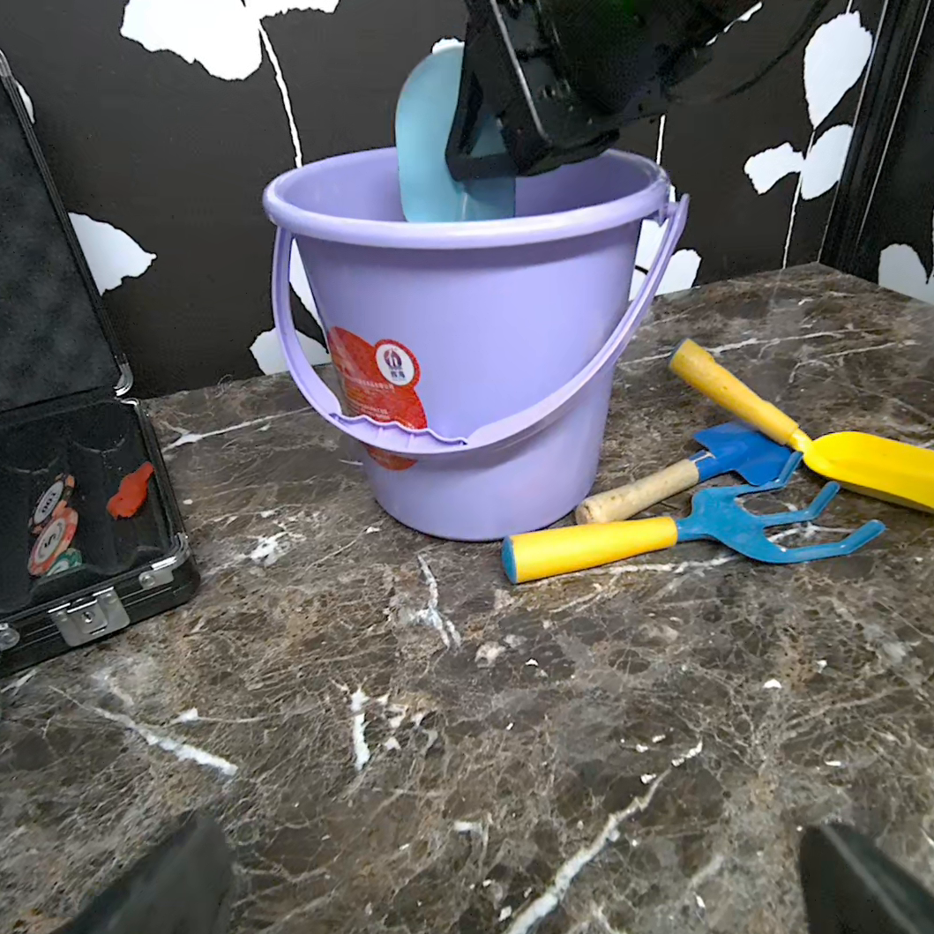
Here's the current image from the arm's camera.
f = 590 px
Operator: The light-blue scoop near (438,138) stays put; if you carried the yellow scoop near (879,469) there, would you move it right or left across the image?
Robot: left
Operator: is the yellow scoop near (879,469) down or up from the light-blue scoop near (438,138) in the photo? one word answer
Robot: down
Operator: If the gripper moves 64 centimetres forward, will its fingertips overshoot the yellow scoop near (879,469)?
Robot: Yes
